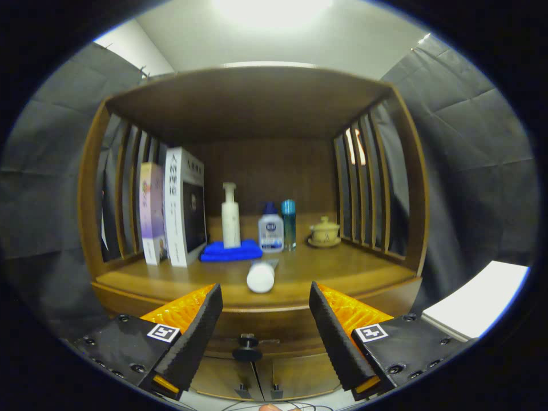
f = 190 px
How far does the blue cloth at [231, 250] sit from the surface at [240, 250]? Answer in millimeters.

18 mm.

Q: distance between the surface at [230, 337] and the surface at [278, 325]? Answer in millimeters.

59 mm.

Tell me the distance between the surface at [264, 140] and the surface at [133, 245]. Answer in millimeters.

465 mm.

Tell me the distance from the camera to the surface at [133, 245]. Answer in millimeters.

318 mm.

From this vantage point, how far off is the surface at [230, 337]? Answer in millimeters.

156 mm.

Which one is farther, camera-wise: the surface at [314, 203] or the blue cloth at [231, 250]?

The surface at [314, 203].

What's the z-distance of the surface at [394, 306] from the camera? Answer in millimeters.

172 mm.

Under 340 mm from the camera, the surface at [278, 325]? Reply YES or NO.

YES.

